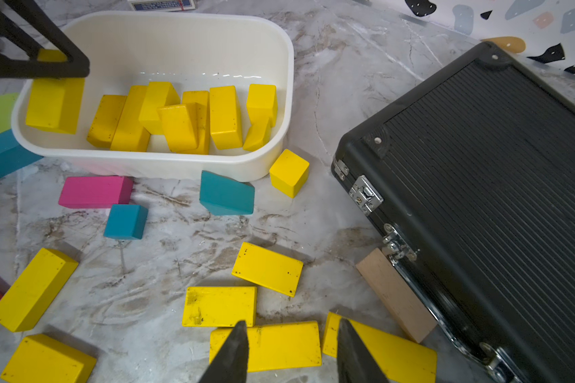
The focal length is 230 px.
<question>Gripper shoves the teal block @ (226, 197) sideways, camera view: which way does it go, right or left?</question>
<answer>left</answer>
<question>To back away from the pink block @ (86, 191), should the gripper move toward the left or right side of the image?</question>
<answer>right</answer>
<question>If the pink block @ (86, 191) got shoved away from the teal block @ (226, 197), would it move to the right from the camera's view?</question>
<answer>no</answer>
<question>For a person standing where the camera is and facing the same way, which hand, right or left, is nearer to the black case @ (482, 173)?</question>
<answer>right</answer>
